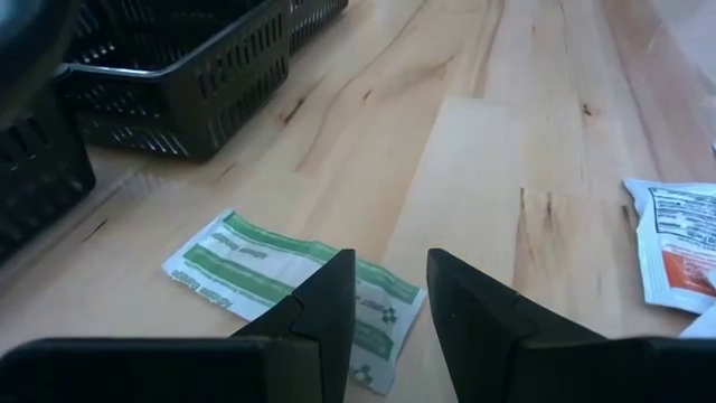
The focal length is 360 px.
Prompt: From the camera's point of view, which is nearer: the point at (252, 180) or the point at (677, 58)?
Response: The point at (252, 180).

Prompt: Which is nearer in depth, the point at (267, 166) or the point at (627, 63)?
Response: The point at (267, 166).

Prompt: Estimate how far the point at (216, 195) lies from the point at (556, 169) in the physical scene.
Response: 150 millimeters.

Prompt: distance from camera to the point at (216, 195)?
Response: 161 millimeters.

